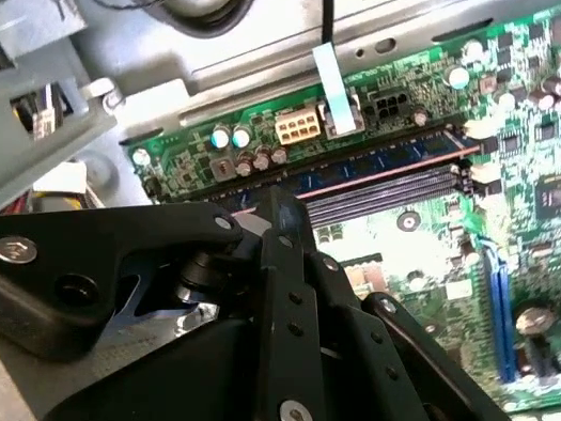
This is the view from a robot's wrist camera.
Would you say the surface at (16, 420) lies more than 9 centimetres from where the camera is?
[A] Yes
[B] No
[B] No

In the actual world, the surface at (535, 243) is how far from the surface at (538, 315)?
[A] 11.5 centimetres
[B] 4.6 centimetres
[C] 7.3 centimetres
[B] 4.6 centimetres

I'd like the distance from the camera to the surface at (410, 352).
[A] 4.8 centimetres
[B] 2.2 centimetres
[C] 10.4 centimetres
[C] 10.4 centimetres

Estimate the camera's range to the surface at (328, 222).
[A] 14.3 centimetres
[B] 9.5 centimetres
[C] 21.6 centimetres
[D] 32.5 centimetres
[C] 21.6 centimetres

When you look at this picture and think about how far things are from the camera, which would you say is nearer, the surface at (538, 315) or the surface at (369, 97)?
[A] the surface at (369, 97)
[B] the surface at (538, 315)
[A] the surface at (369, 97)

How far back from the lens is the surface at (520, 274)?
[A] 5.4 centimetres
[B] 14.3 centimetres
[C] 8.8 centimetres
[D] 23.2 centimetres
[D] 23.2 centimetres

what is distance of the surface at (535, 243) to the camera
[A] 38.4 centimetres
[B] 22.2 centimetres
[B] 22.2 centimetres

